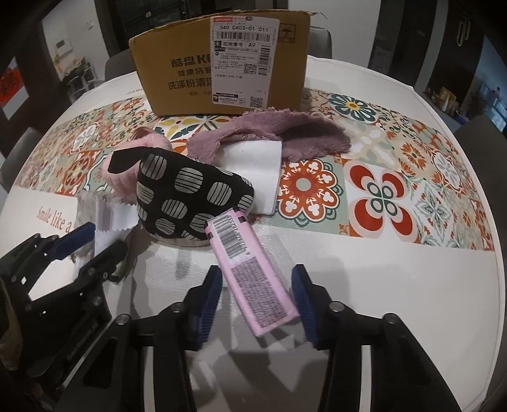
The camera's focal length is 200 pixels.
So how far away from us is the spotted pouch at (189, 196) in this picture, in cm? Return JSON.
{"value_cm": 12.1}

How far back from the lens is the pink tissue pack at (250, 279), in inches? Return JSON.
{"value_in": 3.8}

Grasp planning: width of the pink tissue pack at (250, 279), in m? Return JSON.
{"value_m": 0.025}

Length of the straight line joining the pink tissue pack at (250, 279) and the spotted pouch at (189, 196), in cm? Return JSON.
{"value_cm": 6.5}

